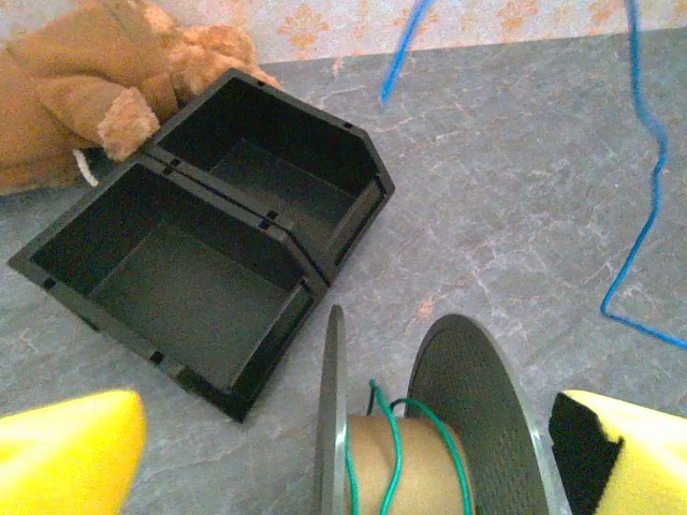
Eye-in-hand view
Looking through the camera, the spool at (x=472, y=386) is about 19 cm away.
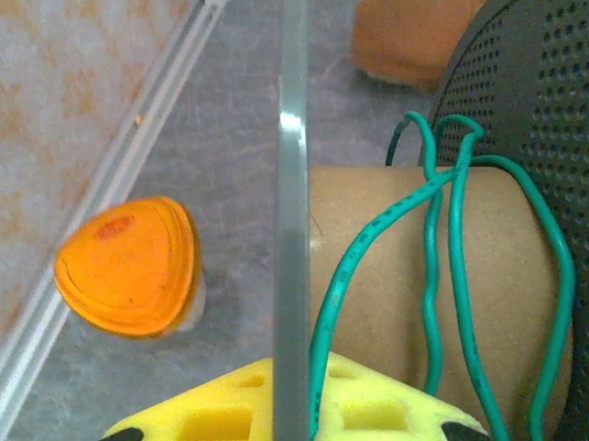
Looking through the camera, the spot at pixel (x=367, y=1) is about 39 cm away.
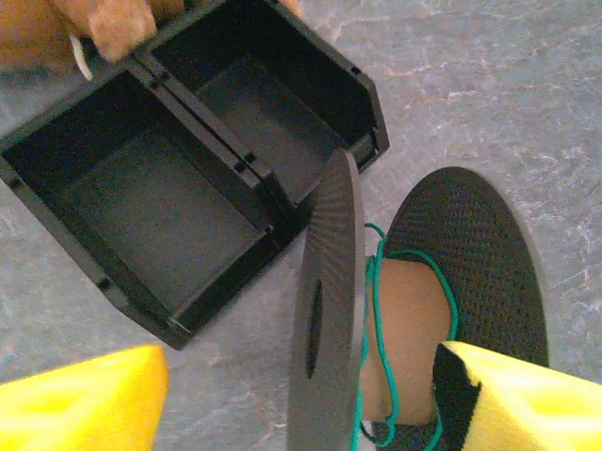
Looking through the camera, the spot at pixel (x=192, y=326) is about 27 cm away.
